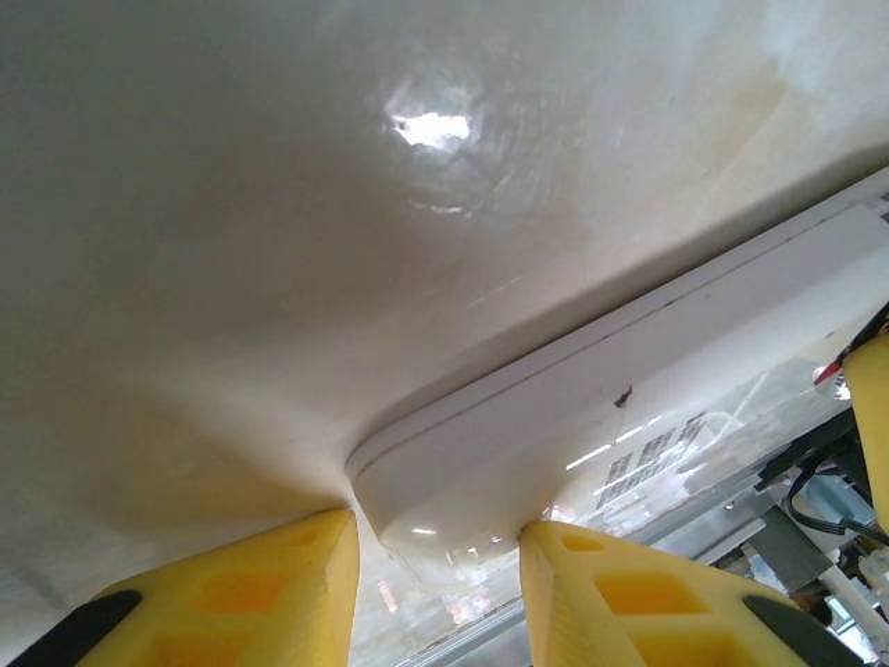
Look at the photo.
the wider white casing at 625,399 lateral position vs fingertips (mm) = right: 26
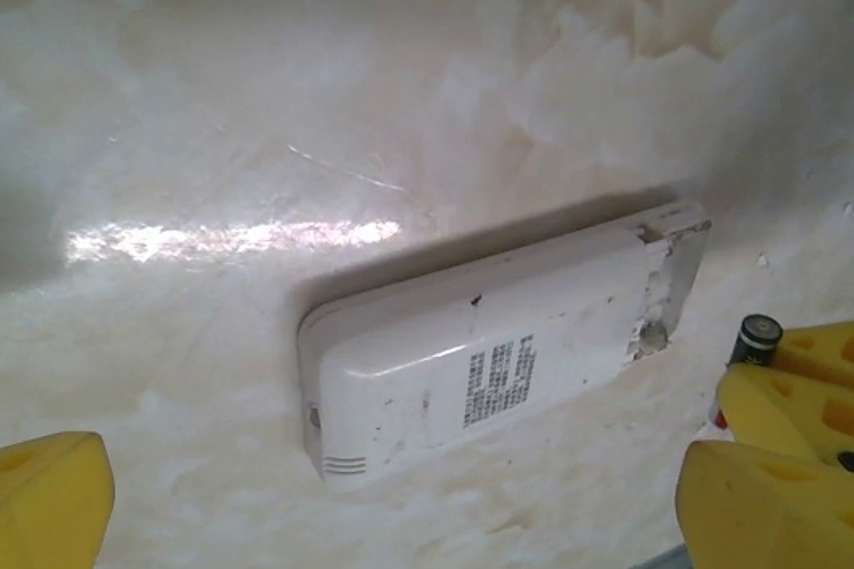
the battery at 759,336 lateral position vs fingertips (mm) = right: 100
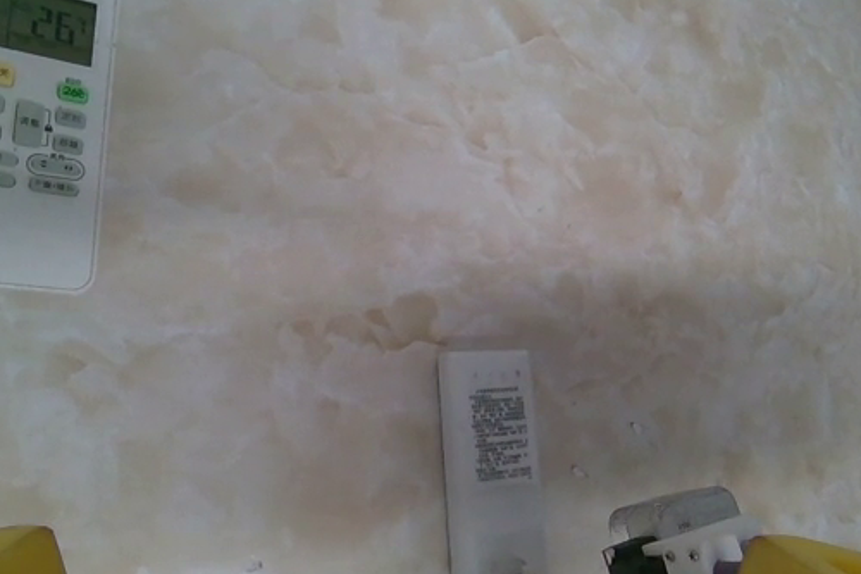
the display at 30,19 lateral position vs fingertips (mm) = left: 139
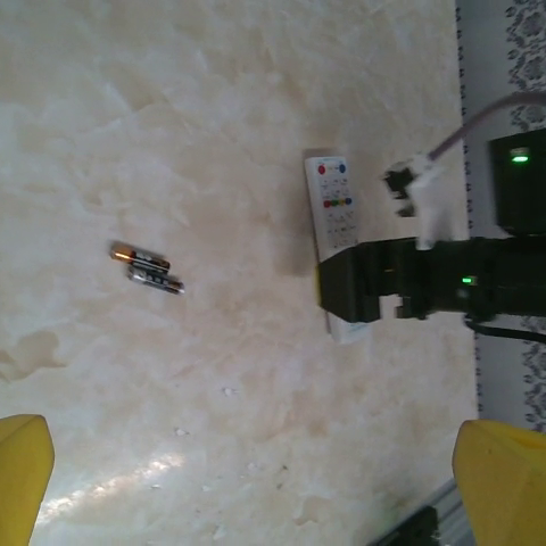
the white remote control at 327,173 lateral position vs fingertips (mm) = right: 70
